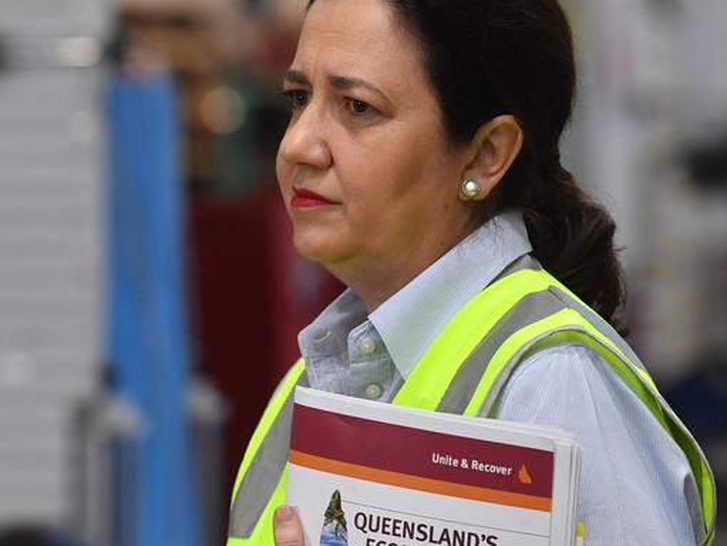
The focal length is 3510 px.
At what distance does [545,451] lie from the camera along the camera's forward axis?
9.84 ft

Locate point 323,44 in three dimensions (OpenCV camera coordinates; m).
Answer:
(-0.04, -0.22, 3.45)

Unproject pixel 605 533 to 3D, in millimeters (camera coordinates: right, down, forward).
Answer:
(214, 231, 3102)

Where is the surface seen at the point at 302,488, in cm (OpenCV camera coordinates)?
(-6, 20, 322)

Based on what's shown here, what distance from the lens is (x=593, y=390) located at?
3.16 metres

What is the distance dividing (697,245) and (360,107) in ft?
69.6

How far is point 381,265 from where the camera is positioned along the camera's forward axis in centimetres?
354

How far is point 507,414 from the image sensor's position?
317cm

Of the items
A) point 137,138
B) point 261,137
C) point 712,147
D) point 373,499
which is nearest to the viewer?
point 373,499

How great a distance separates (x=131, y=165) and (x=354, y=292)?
752 centimetres

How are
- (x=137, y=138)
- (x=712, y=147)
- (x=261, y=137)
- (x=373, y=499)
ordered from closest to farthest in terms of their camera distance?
(x=373, y=499), (x=137, y=138), (x=261, y=137), (x=712, y=147)

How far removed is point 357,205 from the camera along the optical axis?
344 centimetres

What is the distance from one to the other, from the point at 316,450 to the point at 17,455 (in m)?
8.44

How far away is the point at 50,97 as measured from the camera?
1139 cm

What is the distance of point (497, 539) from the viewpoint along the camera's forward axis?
3.04 metres

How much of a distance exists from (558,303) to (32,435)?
329 inches

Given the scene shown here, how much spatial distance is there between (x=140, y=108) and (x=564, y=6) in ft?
24.9

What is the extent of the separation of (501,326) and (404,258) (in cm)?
28

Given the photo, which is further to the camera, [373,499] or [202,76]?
[202,76]

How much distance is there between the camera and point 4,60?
1142 cm

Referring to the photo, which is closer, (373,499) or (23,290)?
(373,499)

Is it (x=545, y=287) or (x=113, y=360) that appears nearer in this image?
(x=545, y=287)

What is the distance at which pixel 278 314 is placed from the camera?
13.4m
